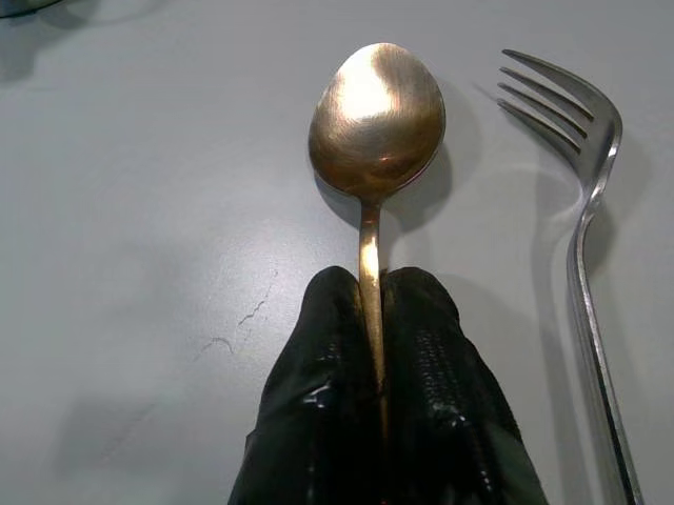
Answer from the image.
**Tell me how far into the scene the silver fork at pixel <601, 146> sits, measured from the camera. (Unit: centimetres) Answer in a sentence.**
In this image, the depth of the silver fork at pixel <601, 146> is roughly 11.6 cm.

**What's the camera's distance to the surface at <638, 187>, in centimetres? Answer in a sentence.**
Relative to the camera, the surface at <638, 187> sits at a depth of 11.8 cm.

